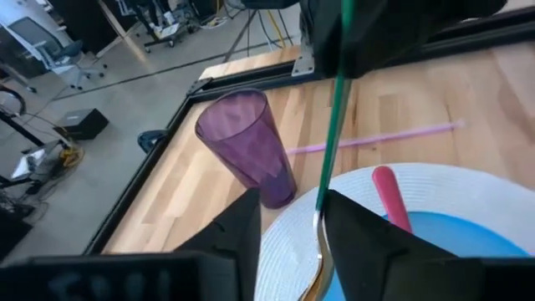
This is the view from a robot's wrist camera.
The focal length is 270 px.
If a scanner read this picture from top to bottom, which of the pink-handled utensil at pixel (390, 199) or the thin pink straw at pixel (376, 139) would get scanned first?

the thin pink straw

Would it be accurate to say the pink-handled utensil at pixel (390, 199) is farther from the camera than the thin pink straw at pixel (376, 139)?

no

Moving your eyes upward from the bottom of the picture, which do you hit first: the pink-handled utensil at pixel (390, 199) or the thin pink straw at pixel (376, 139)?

the pink-handled utensil

